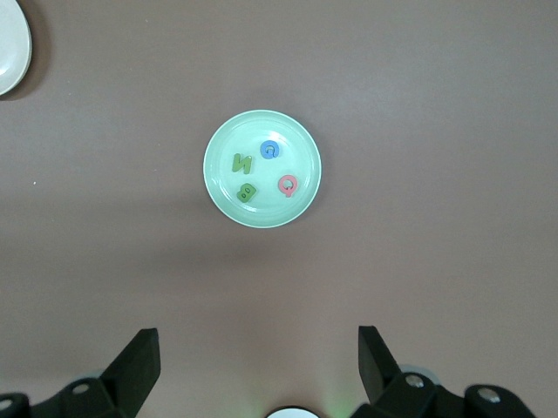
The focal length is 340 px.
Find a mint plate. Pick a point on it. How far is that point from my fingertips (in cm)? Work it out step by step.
Where the fingertips would meet: pixel (258, 333), depth ~ 16.4 cm
Mint plate: pixel (225, 144), depth ~ 57.9 cm
Ahead = object depth - fingertip depth = 57.9 - 16.4 = 41.5 cm
Right of the fingertips ~ -8.5 cm
Down from the fingertips ~ -17.4 cm
Straight-line distance = sqrt(ahead**2 + right**2 + down**2) = sqrt(41.5**2 + (-8.5)**2 + (-17.4)**2) = 45.8 cm
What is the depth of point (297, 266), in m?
0.62
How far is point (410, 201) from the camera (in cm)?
58.9
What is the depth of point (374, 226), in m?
0.60
